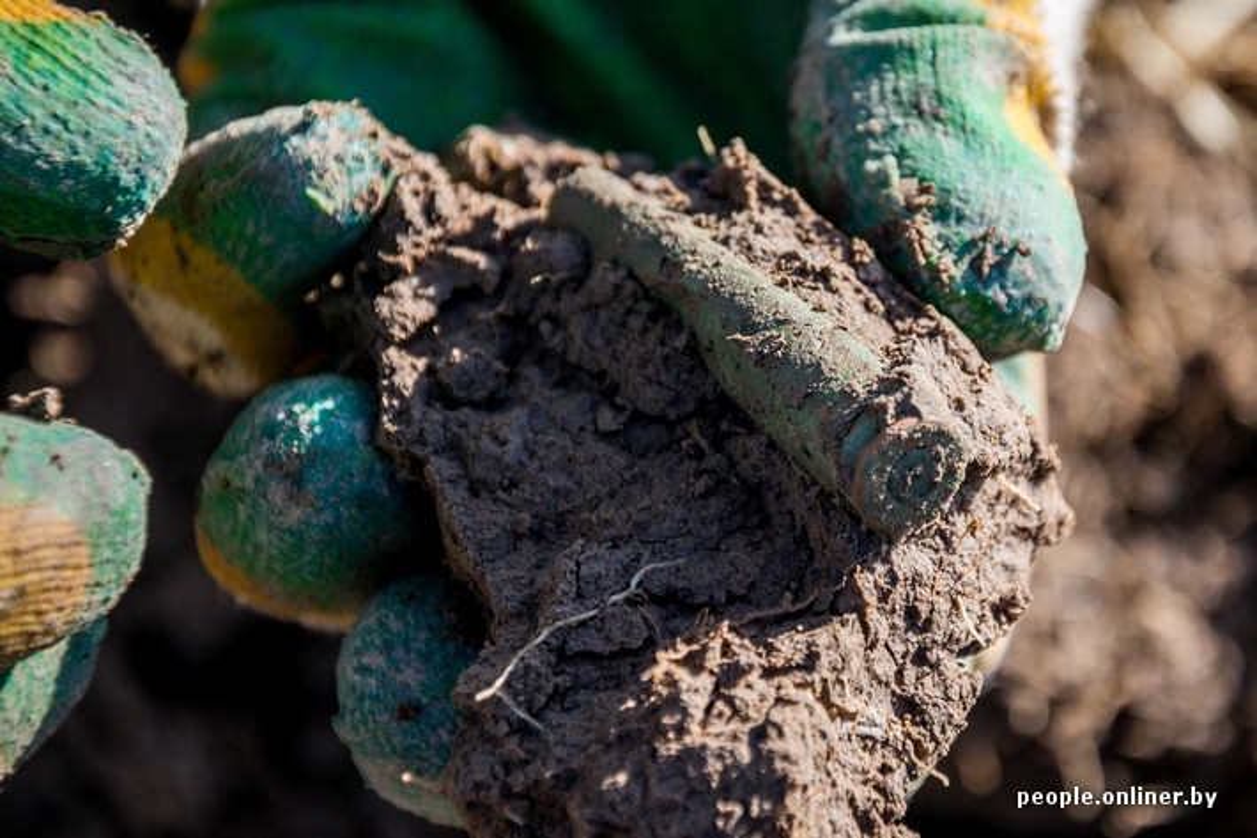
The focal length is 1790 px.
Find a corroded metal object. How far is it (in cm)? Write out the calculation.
Location: (778, 356)
Edge pixels: (572, 176), (944, 505)
Size in the image = √((944 - 572)² + (505 - 176)²) = 497 px
True size ≈ 5.3 cm
Depth = focal length · true size / size in the image = 1790 · 5.3 / 497 = 19.1 cm
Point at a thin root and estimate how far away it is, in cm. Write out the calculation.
Location: (558, 626)
Edge pixels: (477, 700), (680, 560)
Size in the image = √((680 - 477)² + (700 - 560)²) = 247 px
True size ≈ 2.5 cm
Depth = focal length · true size / size in the image = 1790 · 2.5 / 247 = 18.1 cm
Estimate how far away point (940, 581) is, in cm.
19.1
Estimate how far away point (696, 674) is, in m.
0.18
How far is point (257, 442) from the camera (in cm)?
20.8
